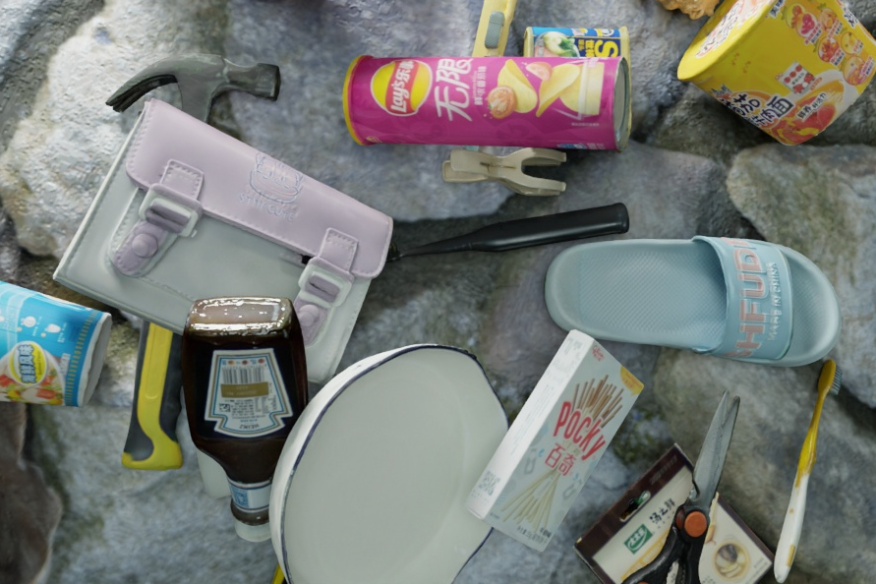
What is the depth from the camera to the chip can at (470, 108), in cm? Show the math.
Edges: (343, 99), (631, 103)
Real span across the line of sight: about 21.9 cm
Apparent span = sqrt((631 - 343)^2 + (103 - 99)^2) = 288 px
Focal length: about 900 px
Distance = focal length * real span / apparent span = 900 * 21.9 / 288 = 68.4 cm
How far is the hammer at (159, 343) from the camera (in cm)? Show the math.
Edges: (228, 59), (122, 462)
Real span across the line of sight: about 32.2 cm
Apparent span = sqrt((228 - 122)^2 + (462 - 59)^2) = 417 px
Distance = focal length * real span / apparent span = 900 * 32.2 / 417 = 69.5 cm
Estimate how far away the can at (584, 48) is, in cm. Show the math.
Edges: (619, 27), (619, 149)
Real span across the line of sight: about 10.1 cm
Apparent span = 149 - 27 = 122 px
Distance = focal length * real span / apparent span = 900 * 10.1 / 122 = 74.5 cm
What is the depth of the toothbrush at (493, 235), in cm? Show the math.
Edges: (387, 257), (628, 217)
Real span across the line of sight: about 20.0 cm
Apparent span = sqrt((628 - 387)^2 + (257 - 217)^2) = 244 px
Distance = focal length * real span / apparent span = 900 * 20.0 / 244 = 73.8 cm
